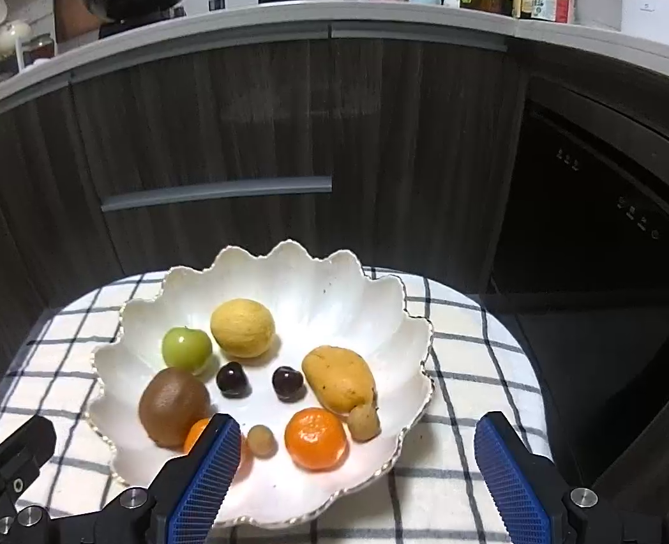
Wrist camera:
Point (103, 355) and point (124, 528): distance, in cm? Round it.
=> 29 cm
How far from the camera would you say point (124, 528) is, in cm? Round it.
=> 6 cm
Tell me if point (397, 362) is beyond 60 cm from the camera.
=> no
